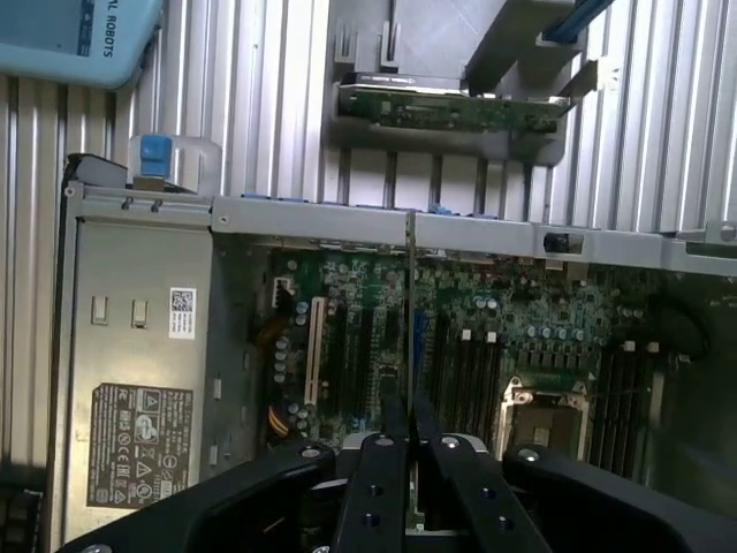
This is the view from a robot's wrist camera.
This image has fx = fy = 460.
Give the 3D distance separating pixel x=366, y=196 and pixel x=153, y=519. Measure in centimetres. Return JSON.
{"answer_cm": 33.4}
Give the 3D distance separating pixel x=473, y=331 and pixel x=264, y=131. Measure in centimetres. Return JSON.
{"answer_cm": 24.2}
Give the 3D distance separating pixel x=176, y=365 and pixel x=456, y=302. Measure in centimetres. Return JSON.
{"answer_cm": 22.7}
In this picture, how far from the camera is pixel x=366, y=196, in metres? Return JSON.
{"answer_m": 0.389}
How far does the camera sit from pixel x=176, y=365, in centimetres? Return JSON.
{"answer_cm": 22.6}
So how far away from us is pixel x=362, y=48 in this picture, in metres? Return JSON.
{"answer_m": 0.375}
